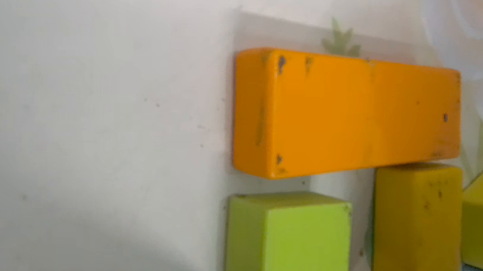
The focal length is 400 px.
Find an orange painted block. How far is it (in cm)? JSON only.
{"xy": [326, 113], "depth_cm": 9.9}
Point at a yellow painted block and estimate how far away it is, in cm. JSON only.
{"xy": [418, 190], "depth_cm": 12.3}
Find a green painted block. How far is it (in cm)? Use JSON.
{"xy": [286, 250], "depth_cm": 9.1}
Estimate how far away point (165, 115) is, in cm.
9.0
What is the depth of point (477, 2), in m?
0.17
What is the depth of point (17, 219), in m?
0.07
